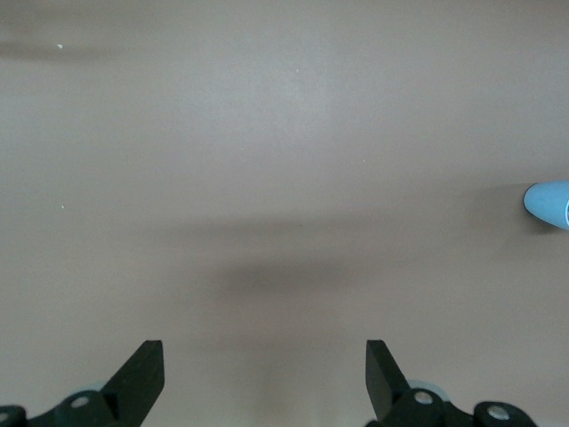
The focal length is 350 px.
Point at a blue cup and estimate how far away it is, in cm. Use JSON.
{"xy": [546, 199], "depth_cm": 51.5}
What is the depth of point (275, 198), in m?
0.561
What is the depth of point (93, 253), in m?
0.575
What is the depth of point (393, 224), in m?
0.574
